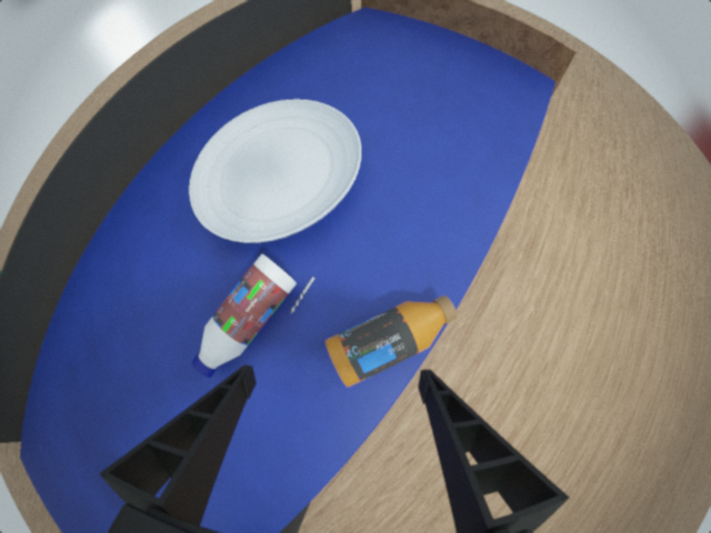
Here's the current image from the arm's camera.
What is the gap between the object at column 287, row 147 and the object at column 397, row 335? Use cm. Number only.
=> 12.8
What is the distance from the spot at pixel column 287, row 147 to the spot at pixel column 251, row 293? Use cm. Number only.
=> 24.7
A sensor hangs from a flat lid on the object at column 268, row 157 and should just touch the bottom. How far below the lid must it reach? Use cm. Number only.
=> 3.0
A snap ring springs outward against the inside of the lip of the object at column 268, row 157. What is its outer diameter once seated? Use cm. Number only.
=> 25.7
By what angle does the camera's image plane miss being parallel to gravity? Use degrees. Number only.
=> 72
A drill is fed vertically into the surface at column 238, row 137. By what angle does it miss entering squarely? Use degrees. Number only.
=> 25
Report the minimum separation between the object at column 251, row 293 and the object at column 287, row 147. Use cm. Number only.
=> 1.7
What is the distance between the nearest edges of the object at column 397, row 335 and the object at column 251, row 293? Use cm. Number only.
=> 6.8
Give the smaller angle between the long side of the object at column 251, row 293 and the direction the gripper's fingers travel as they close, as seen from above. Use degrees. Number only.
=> 53
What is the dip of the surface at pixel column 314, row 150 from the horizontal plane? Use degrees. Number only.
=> 0
